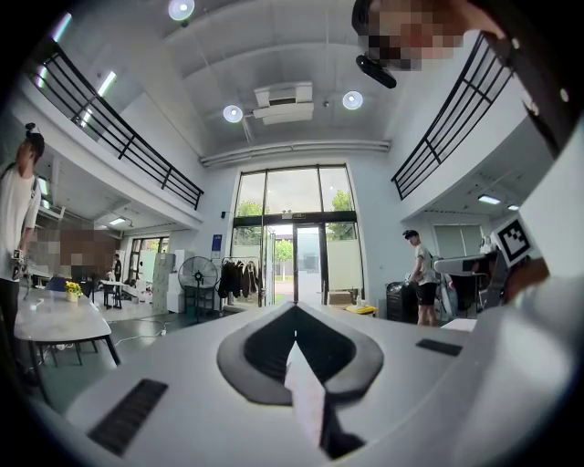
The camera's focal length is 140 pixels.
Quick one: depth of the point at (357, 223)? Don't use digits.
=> three hundred sixty-four centimetres
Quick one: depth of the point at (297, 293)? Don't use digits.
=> three hundred thirty-eight centimetres
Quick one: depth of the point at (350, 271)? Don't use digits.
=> three hundred thirty-eight centimetres
